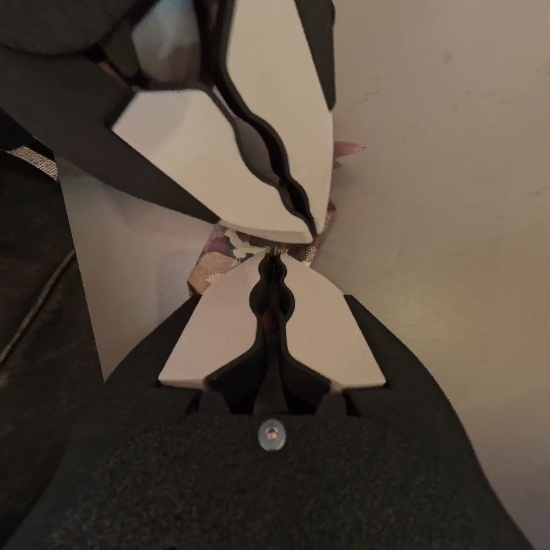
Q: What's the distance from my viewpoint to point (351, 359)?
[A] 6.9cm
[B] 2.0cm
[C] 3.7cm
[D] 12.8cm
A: [A] 6.9cm
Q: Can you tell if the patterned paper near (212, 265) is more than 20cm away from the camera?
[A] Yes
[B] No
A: [B] No
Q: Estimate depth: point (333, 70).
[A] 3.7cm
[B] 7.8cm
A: [B] 7.8cm
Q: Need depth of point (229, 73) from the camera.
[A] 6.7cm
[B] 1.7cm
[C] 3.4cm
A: [A] 6.7cm
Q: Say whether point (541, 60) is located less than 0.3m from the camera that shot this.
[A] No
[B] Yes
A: [B] Yes
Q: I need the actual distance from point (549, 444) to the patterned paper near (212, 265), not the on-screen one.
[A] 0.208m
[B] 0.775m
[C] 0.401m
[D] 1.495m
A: [A] 0.208m
